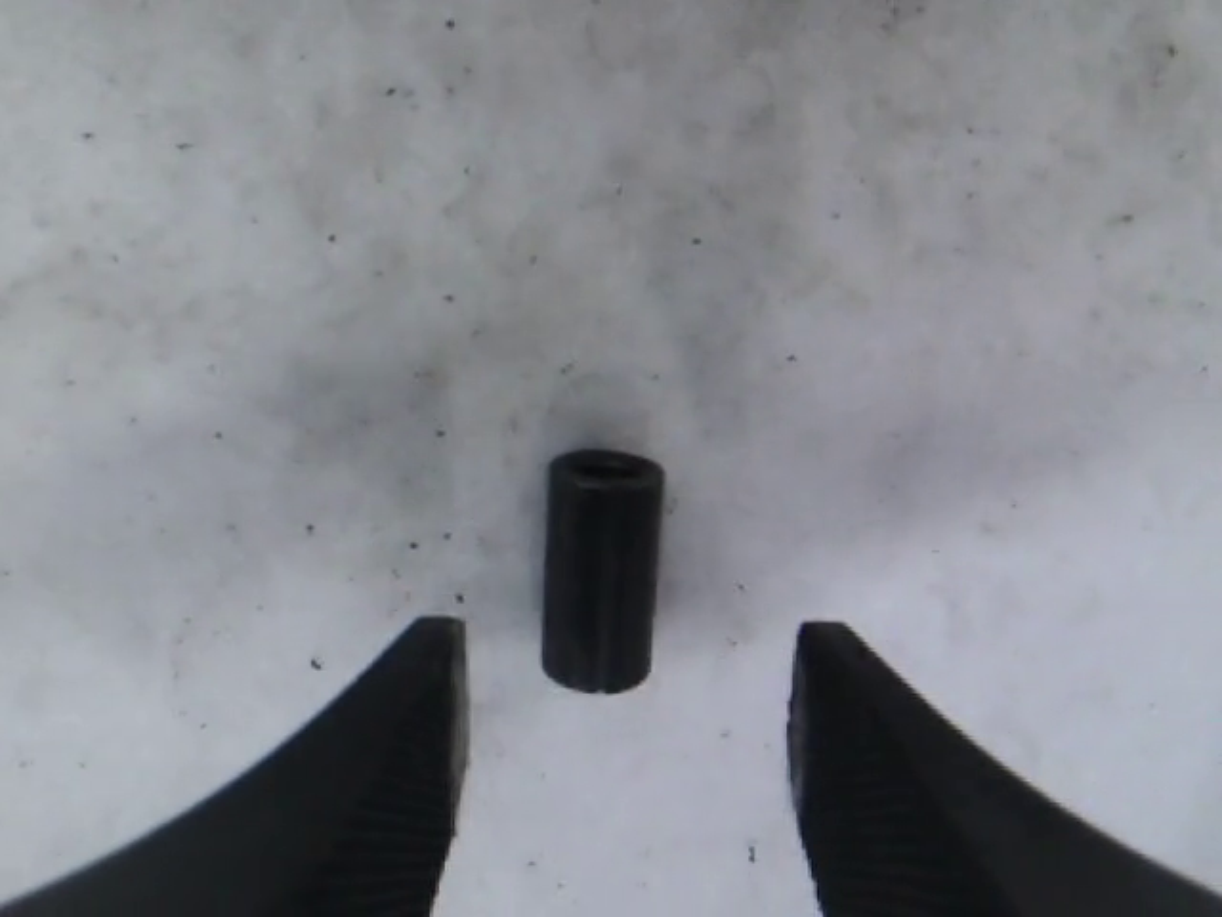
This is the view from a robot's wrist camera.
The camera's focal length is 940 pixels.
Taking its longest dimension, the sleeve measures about 38 millimeters.
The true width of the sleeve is 18 millimeters.
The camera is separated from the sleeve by 142 millimeters.
